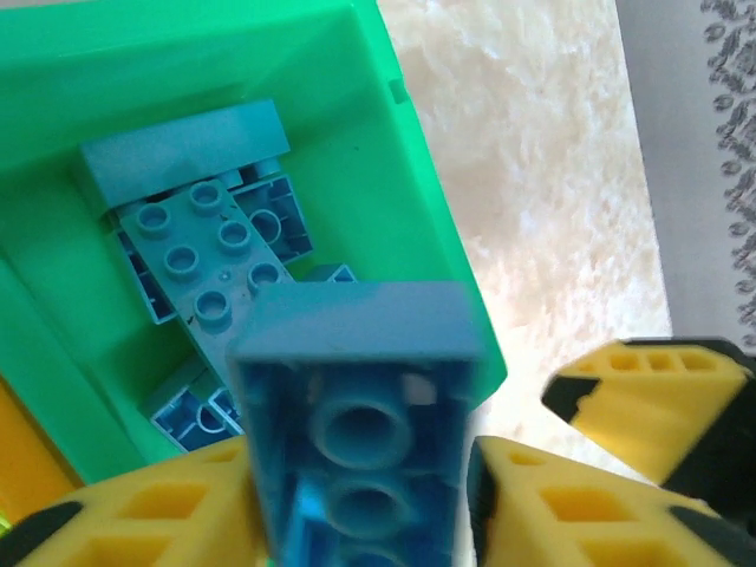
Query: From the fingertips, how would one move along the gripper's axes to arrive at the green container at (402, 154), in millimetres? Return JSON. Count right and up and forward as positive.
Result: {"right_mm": 9, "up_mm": 46, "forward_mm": 79}
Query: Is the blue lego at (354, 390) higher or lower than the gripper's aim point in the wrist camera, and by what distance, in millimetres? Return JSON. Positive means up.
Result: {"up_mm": 32}
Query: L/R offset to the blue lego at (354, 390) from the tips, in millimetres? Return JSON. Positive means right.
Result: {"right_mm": -3}
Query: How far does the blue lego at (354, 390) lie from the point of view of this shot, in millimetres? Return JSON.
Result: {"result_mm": 62}
